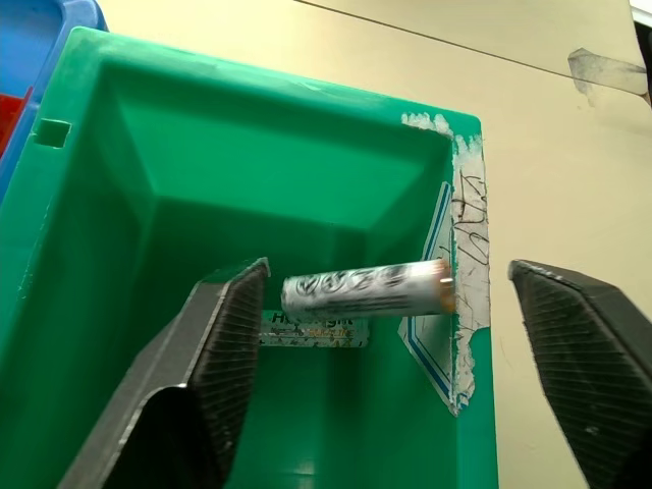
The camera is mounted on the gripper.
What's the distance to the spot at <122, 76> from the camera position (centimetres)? Around 11.5 centimetres.
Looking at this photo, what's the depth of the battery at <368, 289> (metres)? Around 0.115 metres.
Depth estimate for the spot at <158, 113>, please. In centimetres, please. Around 12.6 centimetres.
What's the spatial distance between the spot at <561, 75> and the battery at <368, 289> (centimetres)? Around 26.7 centimetres.
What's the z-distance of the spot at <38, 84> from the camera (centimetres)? Around 11.7 centimetres.
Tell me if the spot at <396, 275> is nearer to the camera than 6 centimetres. No.
